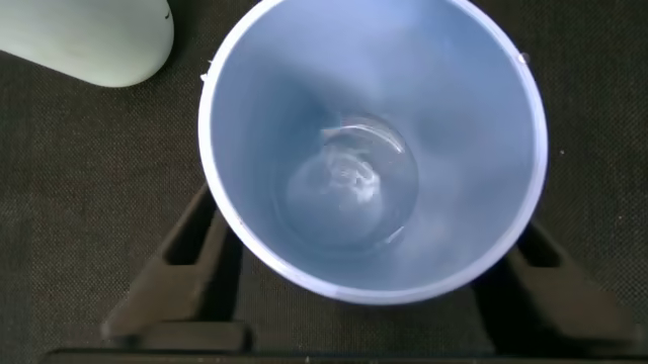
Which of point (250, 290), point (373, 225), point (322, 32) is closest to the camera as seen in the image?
point (322, 32)

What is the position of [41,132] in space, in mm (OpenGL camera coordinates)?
(-172, 30, -201)

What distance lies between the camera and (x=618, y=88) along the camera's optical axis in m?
0.158

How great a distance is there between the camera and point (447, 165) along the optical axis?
108 mm

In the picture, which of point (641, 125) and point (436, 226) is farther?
point (641, 125)

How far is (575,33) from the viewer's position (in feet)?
0.532

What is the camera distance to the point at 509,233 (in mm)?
66

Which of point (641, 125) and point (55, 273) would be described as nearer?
point (641, 125)

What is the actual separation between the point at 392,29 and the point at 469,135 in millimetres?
37

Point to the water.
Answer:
[352, 182]

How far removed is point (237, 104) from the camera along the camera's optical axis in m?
0.084

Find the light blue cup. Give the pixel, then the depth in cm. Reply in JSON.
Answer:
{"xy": [373, 142], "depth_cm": 13.7}

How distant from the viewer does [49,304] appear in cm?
19.2

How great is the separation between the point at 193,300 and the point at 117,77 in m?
0.150

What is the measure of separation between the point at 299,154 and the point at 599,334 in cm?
10.5

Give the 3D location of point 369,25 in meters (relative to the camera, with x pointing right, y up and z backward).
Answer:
(0.014, 0.043, -0.090)

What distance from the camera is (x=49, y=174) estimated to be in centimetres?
19.8

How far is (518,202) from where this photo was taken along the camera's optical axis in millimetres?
68

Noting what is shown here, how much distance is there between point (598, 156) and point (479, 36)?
0.129 metres
